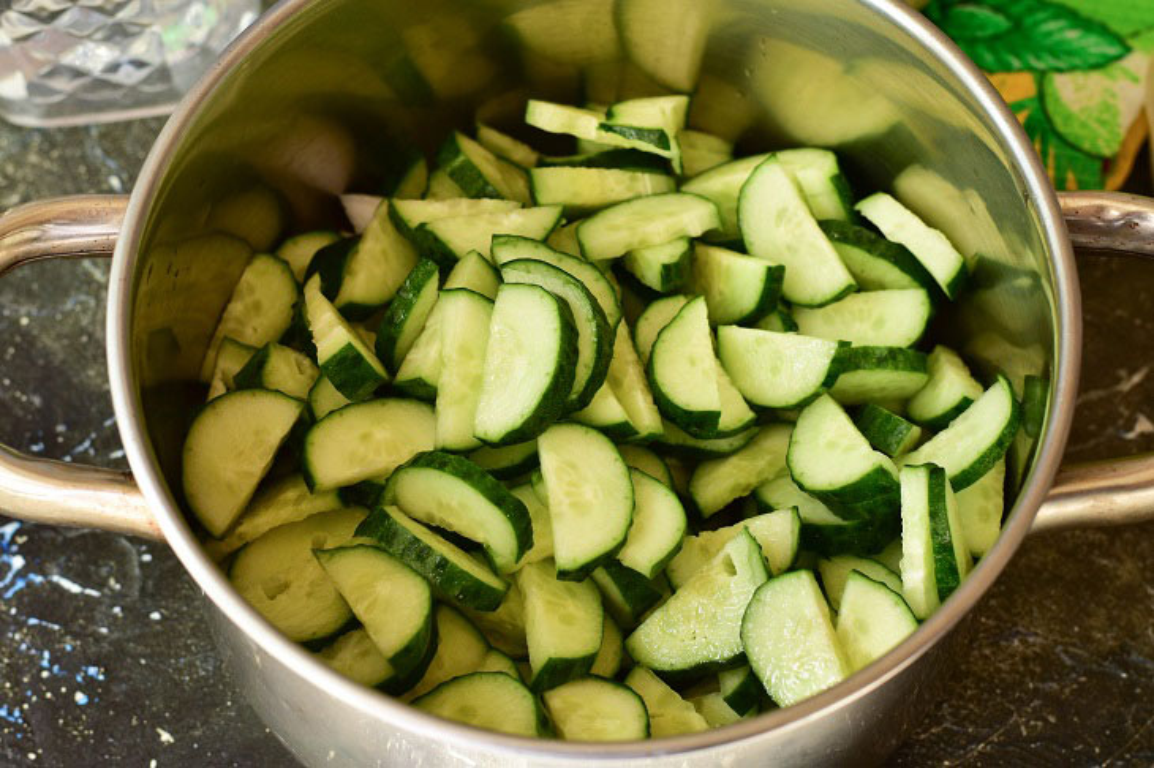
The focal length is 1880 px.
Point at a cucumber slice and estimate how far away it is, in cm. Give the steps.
Pixel: (460, 367)
Endpoints: (454, 449), (467, 289)
Span in pixels = √((467 - 454)² + (449 - 289)²) = 161 px
Actual span ≈ 3.8 cm
Depth = focal length · actual span / span in pixels = 1880 · 3.8 / 161 = 44.4 cm
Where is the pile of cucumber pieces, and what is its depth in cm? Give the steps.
Pixel: (601, 432)
Endpoints: (190, 444), (1037, 406)
Span in pixels = √((1037 - 190)² + (444 - 406)²) = 848 px
Actual span ≈ 20.1 cm
Depth = focal length · actual span / span in pixels = 1880 · 20.1 / 848 = 44.6 cm
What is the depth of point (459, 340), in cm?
44.5
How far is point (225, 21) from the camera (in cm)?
56.4
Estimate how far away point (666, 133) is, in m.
0.480
